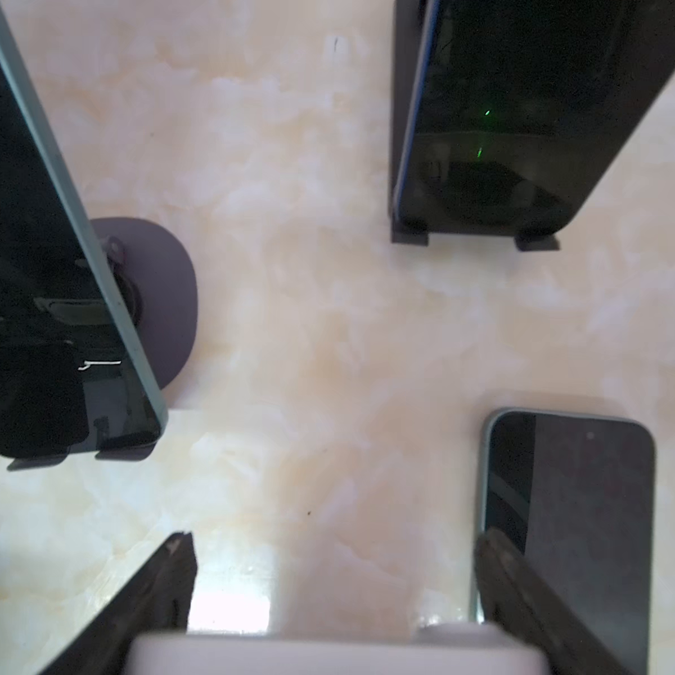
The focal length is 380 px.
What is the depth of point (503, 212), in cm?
14.9
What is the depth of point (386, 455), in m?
0.171
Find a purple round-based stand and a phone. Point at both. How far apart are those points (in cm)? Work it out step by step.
Purple round-based stand: at (160, 270), depth ≈ 17.9 cm
Phone: at (568, 469), depth ≈ 16.0 cm
Offset across the image ≈ 19.9 cm
Depth offset = 17.9 - 16.0 = 1.9 cm
Total distance = √(offset across the image² + depth offset²) = √(19.9² + 1.9²) = 20.0 cm
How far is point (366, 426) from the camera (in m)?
0.172
